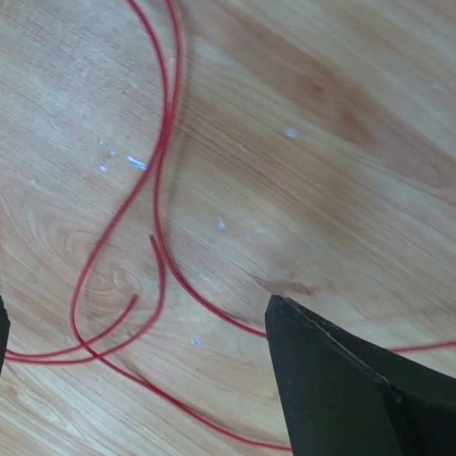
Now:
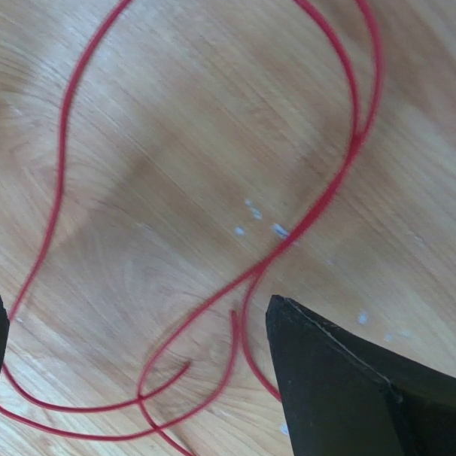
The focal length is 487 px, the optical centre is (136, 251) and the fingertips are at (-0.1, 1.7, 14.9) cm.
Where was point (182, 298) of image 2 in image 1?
[78, 236]
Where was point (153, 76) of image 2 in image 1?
[3, 57]
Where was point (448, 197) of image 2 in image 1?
[248, 104]
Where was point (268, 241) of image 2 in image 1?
[128, 173]
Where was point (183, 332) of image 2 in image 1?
[89, 267]
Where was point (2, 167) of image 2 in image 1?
out of view
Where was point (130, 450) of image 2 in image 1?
[80, 386]
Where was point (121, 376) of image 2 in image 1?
[54, 317]
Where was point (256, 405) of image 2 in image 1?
[166, 323]
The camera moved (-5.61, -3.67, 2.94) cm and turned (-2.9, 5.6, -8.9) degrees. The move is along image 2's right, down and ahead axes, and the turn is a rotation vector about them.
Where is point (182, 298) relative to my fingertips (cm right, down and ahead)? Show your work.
In image 1: (78, 236)
Lens distortion: small
With the camera's turn undone = (78, 236) rotated by (2.9, -5.6, 8.9) degrees = (34, 198)
Shift in x = 34 − 182 = -148 px
Pixels from centre = 34 − 136 = -102 px
Depth = (focal length × move right − pixels from centre × move ahead) ÷ shift = (487 × (-5.61) − (-102) × 2.94) ÷ (-148) = (-2732.07 − (-299.88)) ÷ (-148) = -2432.19 ÷ (-148) = 16.4 cm
Right of the camera = (x − centre x) × depth ÷ focal length = (182 − 136) × 16.4 ÷ 487 = 1.5 cm
Down from the camera = (y − centre y) × depth ÷ focal length = (298 − 251) × 16.4 ÷ 487 = 1.6 cm
Offset = (right, down, depth) − fingertips = (1.5, 1.6, 16.4) − (-0.1, 1.7, 14.9) = (1.6, -0.1, 1.5) cm
Between the fingers? maybe
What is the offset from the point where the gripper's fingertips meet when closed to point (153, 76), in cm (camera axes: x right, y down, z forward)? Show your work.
In image 1: (3, 57)
Lens distortion: small
With the camera's turn undone = (3, 57) rotated by (2.9, -5.6, 8.9) degrees = (-18, -2)
Shift in x = -18 − 153 = -171 px
Pixels from centre = -18 − 136 = -154 px
Depth = (focal length × move right − pixels from centre × move ahead) ÷ shift = (487 × (-5.61) − (-154) × 2.94) ÷ (-171) = (-2732.07 − (-452.76)) ÷ (-171) = -2279.31 ÷ (-171) = 13.3 cm
Right of the camera = (x − centre x) × depth ÷ focal length = (153 − 136) × 13.3 ÷ 487 = 0.5 cm
Down from the camera = (y − centre y) × depth ÷ focal length = (76 − 251) × 13.3 ÷ 487 = -4.8 cm
Offset = (right, down, depth) − fingertips = (0.5, -4.8, 13.3) − (-0.1, 1.7, 14.9) = (0.6, -6.5, -1.6) cm
Between the fingers? no
